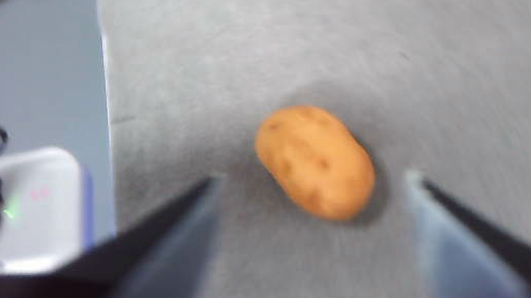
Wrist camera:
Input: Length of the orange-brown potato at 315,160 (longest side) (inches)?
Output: 3.5in
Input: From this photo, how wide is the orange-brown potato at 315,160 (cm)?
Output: 5.9cm
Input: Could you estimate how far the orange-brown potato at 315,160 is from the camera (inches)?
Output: 11.7in
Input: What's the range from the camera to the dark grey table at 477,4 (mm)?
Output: 408mm
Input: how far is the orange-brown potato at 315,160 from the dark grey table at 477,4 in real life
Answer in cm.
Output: 21.5cm
